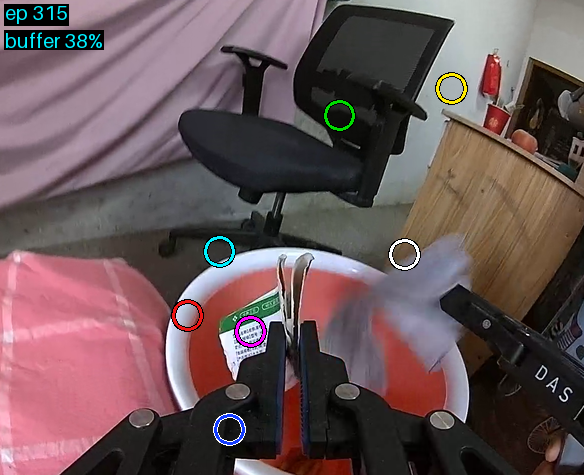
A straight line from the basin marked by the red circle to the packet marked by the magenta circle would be 12.1 cm long.
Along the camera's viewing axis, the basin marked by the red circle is 23.9 cm out.
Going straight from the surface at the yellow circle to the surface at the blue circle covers 231.8 cm.
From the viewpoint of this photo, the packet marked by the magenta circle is 14.0 cm away.
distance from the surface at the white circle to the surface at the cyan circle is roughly 64.9 cm
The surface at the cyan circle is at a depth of 109.5 cm.
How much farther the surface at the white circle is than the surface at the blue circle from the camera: 69.3 cm.
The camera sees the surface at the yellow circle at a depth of 176.7 cm.
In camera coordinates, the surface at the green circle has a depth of 86.4 cm.
